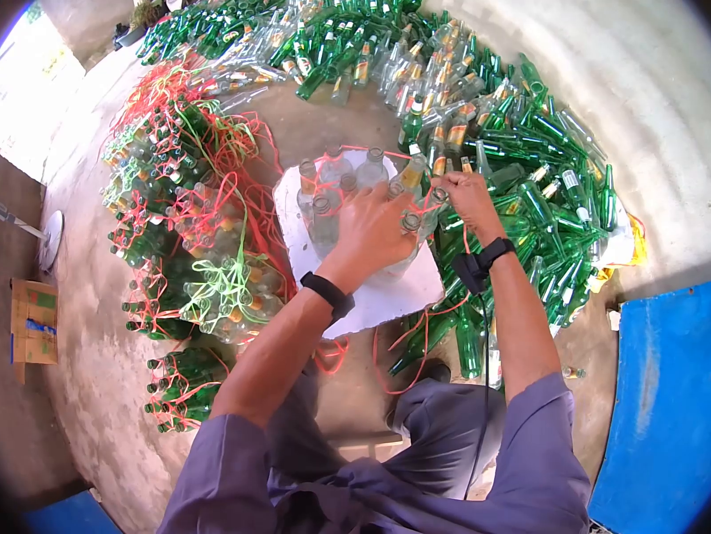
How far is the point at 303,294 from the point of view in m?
0.33

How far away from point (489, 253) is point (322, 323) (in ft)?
0.80

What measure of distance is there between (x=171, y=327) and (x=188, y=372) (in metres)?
0.14

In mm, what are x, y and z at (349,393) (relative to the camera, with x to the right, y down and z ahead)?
(-19, 378, 759)

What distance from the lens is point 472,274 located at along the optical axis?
0.37 metres

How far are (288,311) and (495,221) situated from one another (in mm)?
311

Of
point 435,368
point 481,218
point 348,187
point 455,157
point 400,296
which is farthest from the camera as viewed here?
point 455,157

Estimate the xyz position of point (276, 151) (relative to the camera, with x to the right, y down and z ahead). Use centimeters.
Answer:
(-30.7, -44.3, 96.1)

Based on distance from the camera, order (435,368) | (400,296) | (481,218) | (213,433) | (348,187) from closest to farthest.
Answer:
(213,433) → (481,218) → (348,187) → (400,296) → (435,368)

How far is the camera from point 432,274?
63.4 cm

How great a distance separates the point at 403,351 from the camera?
0.78 metres

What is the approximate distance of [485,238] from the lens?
0.37 meters

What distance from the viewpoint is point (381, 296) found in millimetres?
623

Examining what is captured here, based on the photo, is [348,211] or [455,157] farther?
[455,157]

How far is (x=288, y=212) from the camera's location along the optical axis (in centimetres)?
66.5

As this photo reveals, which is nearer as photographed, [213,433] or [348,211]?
[213,433]

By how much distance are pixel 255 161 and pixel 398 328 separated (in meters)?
0.79

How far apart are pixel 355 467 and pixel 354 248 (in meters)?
0.37

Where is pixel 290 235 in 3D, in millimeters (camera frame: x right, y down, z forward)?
(-158, -77, 648)

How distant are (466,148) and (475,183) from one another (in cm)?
65.5

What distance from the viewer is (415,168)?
0.43 meters

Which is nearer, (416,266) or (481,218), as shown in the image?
(481,218)

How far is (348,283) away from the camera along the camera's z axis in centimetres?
33.1
